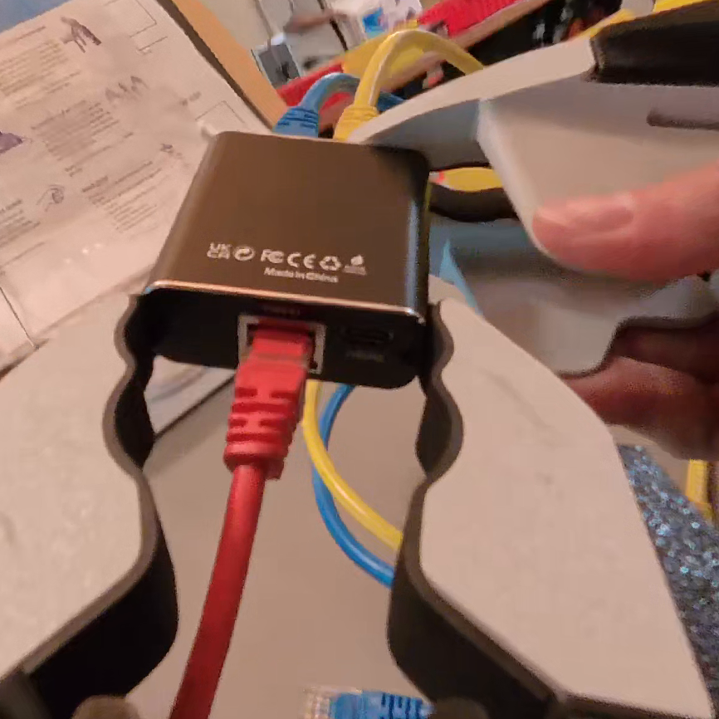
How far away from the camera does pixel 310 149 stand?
152 mm

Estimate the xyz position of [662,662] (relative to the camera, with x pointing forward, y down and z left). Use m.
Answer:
(0.067, 0.029, -0.028)

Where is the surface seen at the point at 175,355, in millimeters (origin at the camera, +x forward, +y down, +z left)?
(130, -1, 38)

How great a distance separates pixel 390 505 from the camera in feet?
1.005

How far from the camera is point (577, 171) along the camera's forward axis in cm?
13.7

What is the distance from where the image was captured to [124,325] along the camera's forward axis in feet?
0.360

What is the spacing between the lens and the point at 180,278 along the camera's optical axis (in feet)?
0.394

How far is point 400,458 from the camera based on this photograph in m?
0.334

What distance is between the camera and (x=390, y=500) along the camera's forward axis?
310 mm

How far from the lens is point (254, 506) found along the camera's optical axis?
0.107 m

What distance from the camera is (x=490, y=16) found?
221.0 cm
